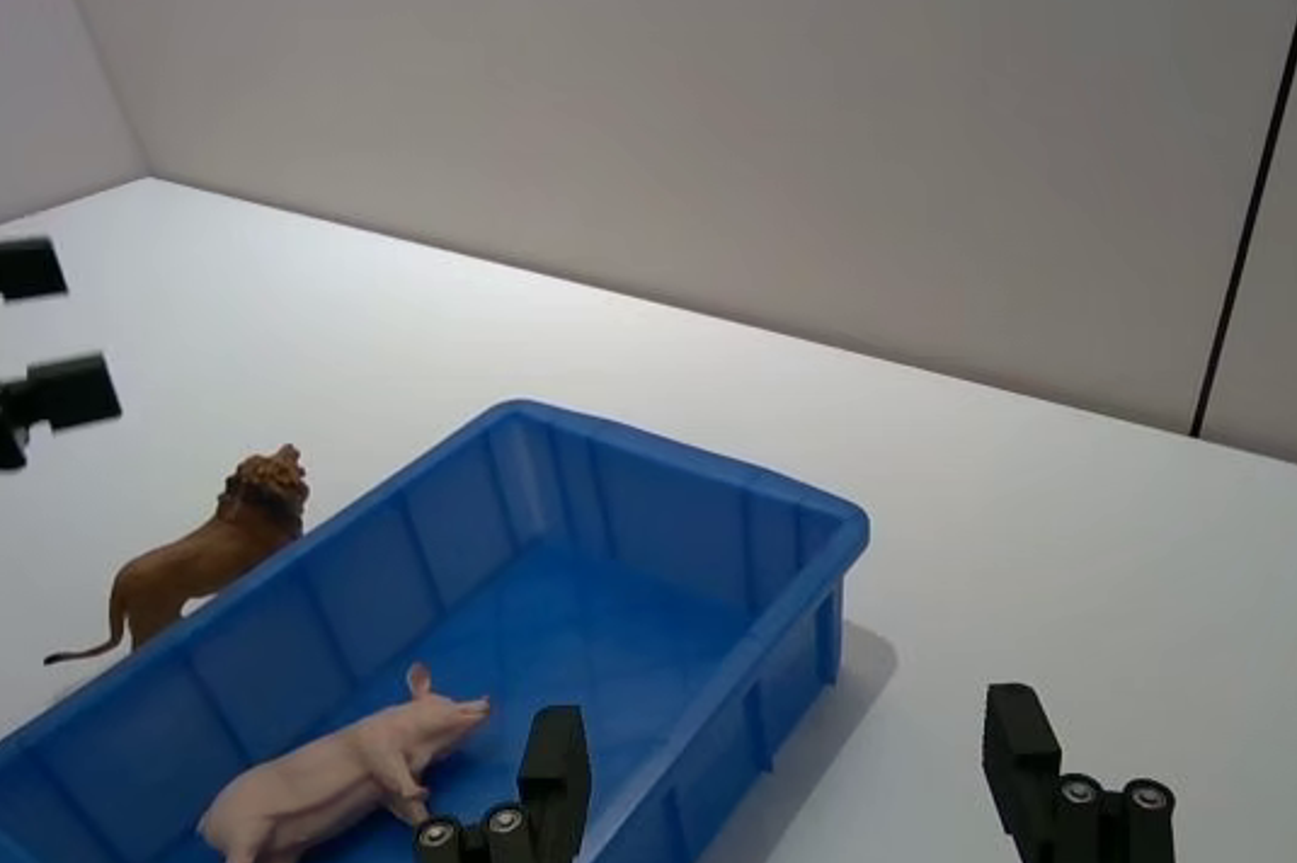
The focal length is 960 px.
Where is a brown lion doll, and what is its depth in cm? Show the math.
Position in the image: (258, 517)
Opposite edges: (93, 655), (302, 471)
Span in the image = sqrt((302 - 93)^2 + (655 - 471)^2) = 278 px
Physical span ≈ 10.9 cm
Depth = focal length * physical span / span in the image = 960 * 10.9 / 278 = 37.6 cm
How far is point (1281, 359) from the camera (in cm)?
45.9
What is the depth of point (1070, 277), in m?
0.495
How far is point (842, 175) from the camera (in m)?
0.536
